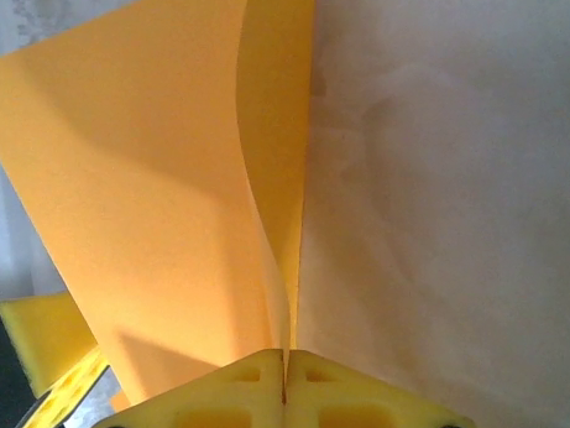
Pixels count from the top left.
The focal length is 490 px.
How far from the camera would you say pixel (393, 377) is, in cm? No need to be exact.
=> 10
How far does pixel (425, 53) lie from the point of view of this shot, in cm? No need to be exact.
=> 8
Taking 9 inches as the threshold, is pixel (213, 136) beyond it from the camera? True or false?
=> False
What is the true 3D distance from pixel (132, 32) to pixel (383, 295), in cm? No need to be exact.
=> 8
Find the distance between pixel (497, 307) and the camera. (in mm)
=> 76
